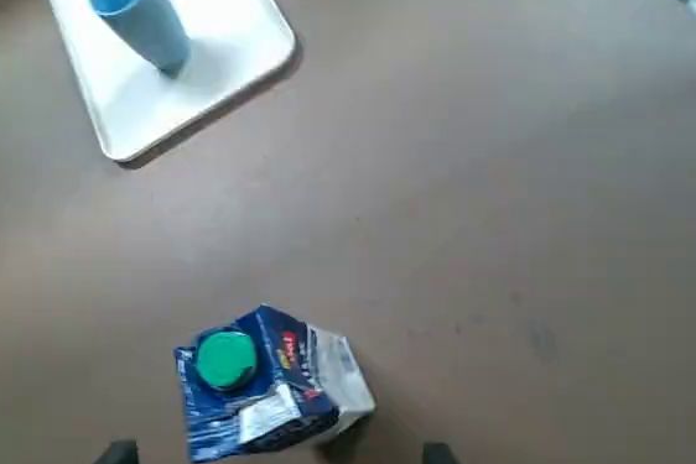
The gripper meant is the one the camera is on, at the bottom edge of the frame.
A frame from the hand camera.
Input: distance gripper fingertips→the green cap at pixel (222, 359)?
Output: about 12.1 centimeters
